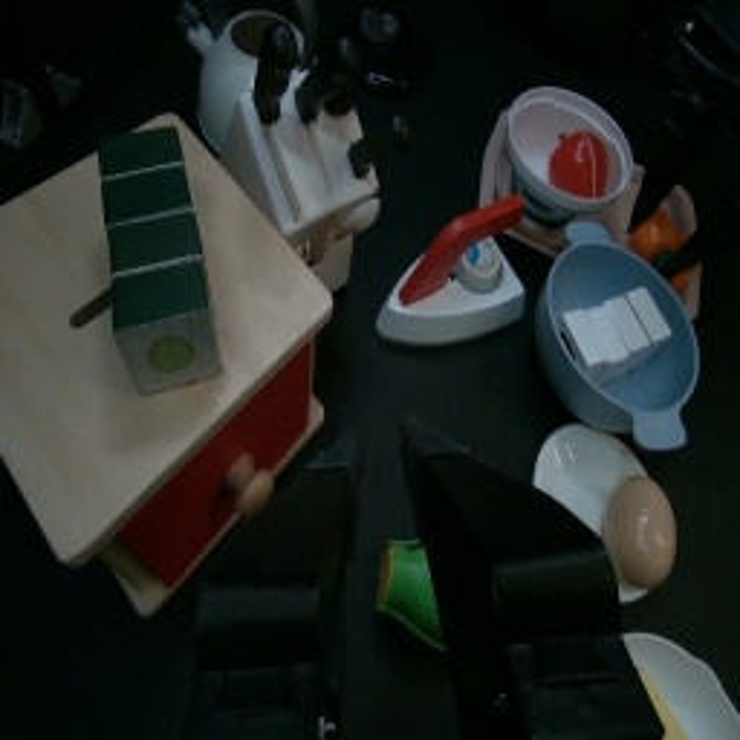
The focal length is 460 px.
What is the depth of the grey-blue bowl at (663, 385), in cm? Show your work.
True span ≈ 12.9 cm
Opposite edges: (590, 422), (652, 269)
Apparent span = √((652 − 590)² + (422 − 269)²) = 165 px
Depth = focal length × true span ÷ apparent span = 460 × 12.9 ÷ 165 = 36.0 cm
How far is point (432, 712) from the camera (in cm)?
28.3
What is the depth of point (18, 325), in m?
0.212
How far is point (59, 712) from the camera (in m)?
0.258
